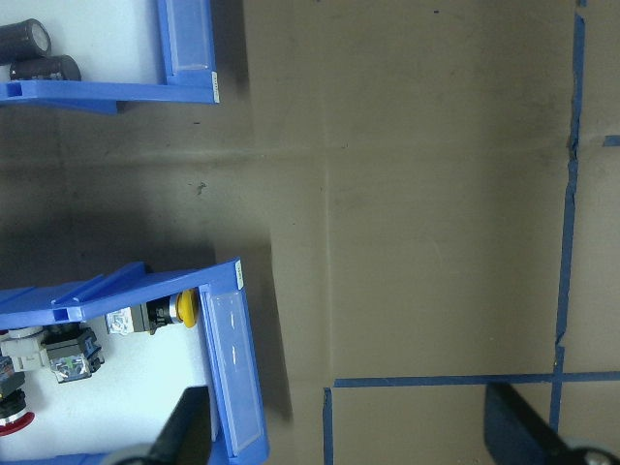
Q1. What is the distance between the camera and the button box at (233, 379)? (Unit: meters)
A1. 0.399

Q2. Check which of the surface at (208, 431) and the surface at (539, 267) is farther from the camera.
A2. surface at (539, 267)

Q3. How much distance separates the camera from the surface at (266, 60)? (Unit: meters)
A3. 0.413

